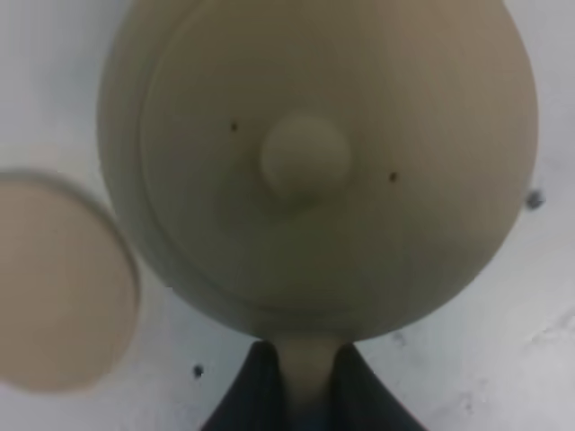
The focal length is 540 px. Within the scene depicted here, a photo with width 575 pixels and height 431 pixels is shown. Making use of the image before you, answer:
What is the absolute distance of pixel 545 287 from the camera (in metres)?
0.24

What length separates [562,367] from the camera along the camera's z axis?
0.817 ft

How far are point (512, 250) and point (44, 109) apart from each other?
0.22m

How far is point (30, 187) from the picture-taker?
254 millimetres

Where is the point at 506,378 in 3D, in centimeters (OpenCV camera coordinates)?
(10.2, 7.7, 25.6)

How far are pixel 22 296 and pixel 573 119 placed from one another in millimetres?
258

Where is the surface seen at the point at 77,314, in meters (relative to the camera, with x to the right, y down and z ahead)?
(-0.099, 0.048, 0.260)

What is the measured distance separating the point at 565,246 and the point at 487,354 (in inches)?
2.39

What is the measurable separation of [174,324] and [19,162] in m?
0.11

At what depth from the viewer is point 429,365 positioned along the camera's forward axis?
264 mm

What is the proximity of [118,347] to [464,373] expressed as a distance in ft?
0.54

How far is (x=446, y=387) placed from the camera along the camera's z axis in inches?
10.39

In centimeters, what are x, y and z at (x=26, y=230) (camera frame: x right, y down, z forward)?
(-12.0, 0.8, 25.5)

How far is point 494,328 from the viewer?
253 mm

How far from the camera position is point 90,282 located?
10.07 inches

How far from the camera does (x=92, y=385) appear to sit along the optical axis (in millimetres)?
280

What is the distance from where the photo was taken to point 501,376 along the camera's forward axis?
256mm

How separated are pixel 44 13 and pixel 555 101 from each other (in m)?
0.22
